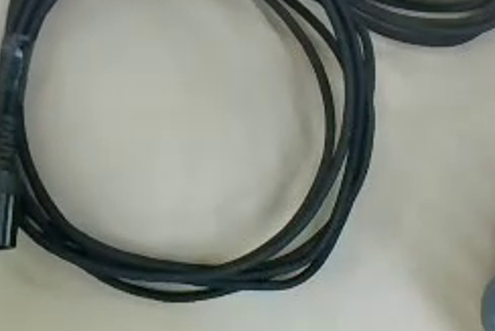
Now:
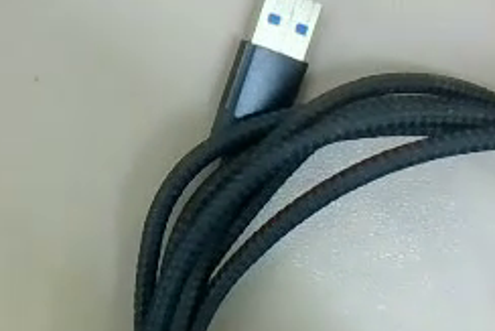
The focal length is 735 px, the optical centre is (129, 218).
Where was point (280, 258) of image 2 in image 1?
[80, 18]
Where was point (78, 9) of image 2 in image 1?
out of view
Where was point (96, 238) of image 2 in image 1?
out of view
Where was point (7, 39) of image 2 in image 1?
out of view
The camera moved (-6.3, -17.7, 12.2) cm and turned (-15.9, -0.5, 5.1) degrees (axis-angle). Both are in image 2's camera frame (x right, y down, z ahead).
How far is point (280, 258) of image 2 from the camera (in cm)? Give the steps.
Same point in image 1: (80, 18)
Lens distortion: too large to triangulate
Estimated depth ≈ 15.7 cm
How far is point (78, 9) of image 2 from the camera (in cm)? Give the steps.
Same point in image 1: out of view, so can't triangulate
Estimated depth ≈ 14.3 cm
